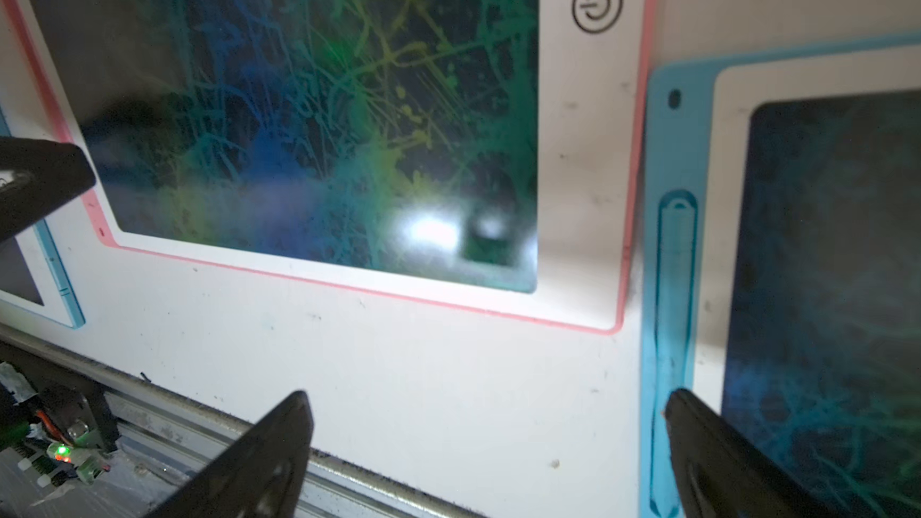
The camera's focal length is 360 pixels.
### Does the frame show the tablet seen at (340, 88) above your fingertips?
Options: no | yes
yes

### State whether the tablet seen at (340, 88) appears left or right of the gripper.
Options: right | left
left

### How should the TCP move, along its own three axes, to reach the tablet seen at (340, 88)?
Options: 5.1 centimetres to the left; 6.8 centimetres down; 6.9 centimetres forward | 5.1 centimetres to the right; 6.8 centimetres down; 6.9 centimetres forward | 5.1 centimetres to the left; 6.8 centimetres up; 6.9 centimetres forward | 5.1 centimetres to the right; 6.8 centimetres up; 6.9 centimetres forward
5.1 centimetres to the left; 6.8 centimetres up; 6.9 centimetres forward

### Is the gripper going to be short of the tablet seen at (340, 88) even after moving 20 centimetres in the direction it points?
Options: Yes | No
No

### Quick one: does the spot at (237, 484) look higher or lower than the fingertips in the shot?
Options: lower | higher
lower

